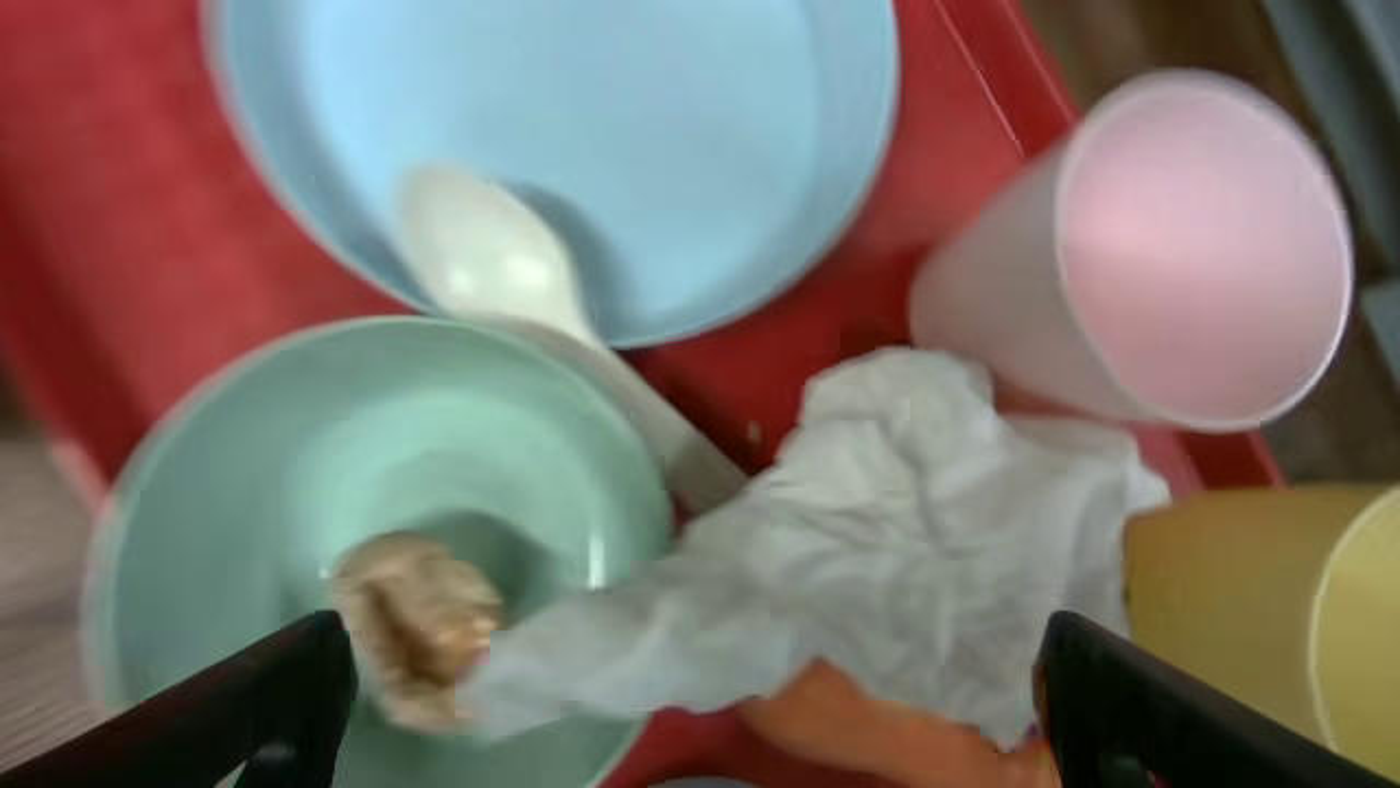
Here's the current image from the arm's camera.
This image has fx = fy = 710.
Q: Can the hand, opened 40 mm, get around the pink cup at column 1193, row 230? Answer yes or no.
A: No
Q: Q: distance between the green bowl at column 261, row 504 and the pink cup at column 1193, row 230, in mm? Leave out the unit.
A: 230
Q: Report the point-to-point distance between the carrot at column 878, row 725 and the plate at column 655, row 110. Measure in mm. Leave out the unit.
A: 187
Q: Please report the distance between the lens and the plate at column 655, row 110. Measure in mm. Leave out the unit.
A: 218
